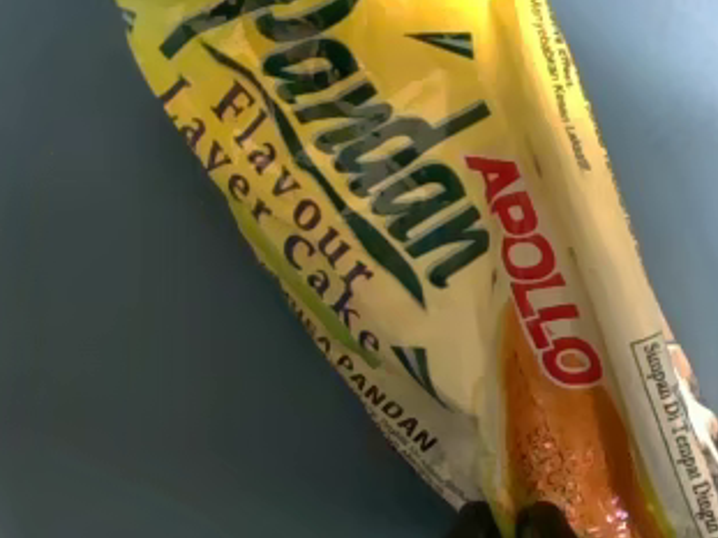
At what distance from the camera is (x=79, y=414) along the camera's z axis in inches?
4.17

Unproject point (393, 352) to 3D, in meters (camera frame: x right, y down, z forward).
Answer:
(0.004, 0.009, 0.086)

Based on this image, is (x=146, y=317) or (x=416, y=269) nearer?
(x=416, y=269)

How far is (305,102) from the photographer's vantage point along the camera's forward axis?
85 mm

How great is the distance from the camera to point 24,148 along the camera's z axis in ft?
0.349

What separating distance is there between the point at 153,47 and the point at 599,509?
72mm

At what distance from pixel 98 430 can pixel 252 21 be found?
5.7cm

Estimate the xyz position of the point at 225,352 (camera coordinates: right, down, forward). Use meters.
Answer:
(-0.017, 0.011, 0.105)

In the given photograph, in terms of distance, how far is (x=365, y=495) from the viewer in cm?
10.2

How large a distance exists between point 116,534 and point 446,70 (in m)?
0.074

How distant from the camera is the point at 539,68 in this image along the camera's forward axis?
0.080 m

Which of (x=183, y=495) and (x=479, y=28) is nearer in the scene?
(x=479, y=28)

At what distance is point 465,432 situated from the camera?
84 millimetres

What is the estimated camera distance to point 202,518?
105 millimetres

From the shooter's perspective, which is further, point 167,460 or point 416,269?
point 167,460

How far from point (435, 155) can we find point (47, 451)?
0.212 feet

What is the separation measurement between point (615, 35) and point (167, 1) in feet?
0.198

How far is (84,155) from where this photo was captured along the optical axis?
10.5 centimetres

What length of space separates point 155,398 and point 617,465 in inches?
2.38

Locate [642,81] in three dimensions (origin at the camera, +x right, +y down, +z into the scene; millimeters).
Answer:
(42, -28, 105)

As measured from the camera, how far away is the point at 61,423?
10.6 centimetres
